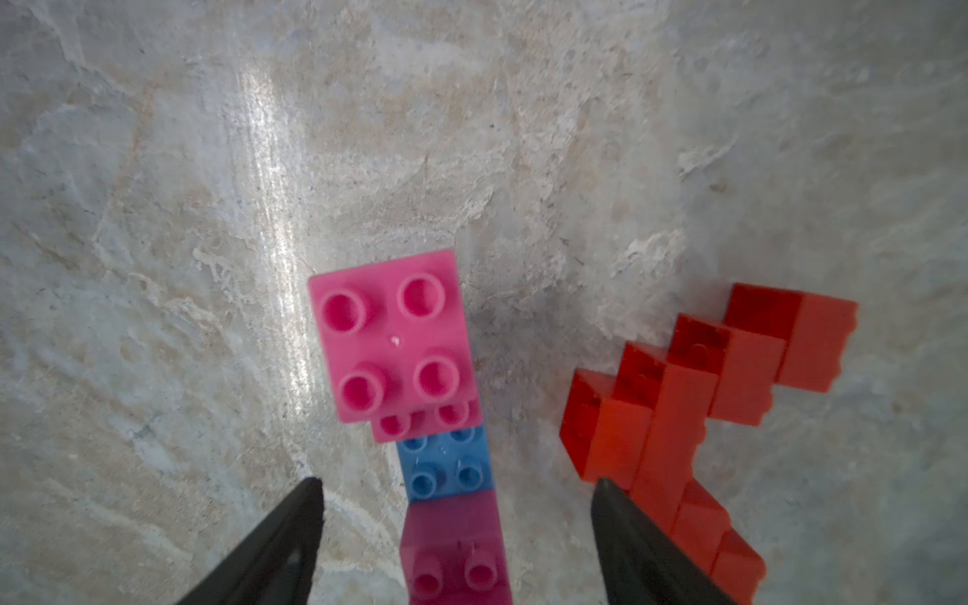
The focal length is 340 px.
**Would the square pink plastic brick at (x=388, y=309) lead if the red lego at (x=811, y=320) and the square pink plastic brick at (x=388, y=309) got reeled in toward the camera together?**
yes

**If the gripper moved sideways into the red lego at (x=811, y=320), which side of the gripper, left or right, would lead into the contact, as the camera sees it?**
right

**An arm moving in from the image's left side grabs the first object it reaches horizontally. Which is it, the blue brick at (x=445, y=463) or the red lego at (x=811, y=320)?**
the blue brick

